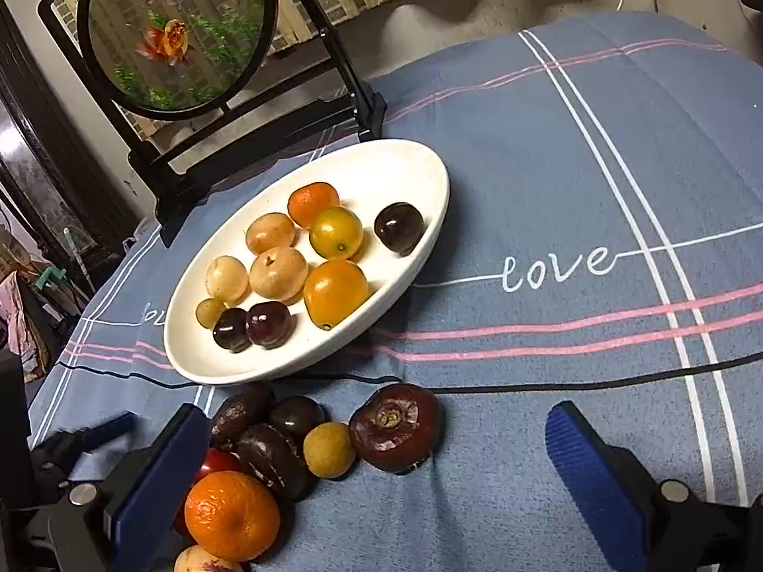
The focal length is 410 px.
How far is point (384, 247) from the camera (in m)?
0.285
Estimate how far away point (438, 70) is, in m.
0.498
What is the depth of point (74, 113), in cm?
120.6
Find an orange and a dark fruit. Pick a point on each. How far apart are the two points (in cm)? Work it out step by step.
Orange: at (232, 514), depth ≈ 15.3 cm
Dark fruit: at (398, 424), depth ≈ 17.0 cm
Gap across the image ≈ 8.4 cm
Depth gap = 17.0 − 15.3 = 1.7 cm
Distance = √(gap across the image² + depth gap²) = √(8.4² + 1.7²) = 8.6 cm
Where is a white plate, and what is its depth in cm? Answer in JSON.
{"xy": [376, 174], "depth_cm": 34.7}
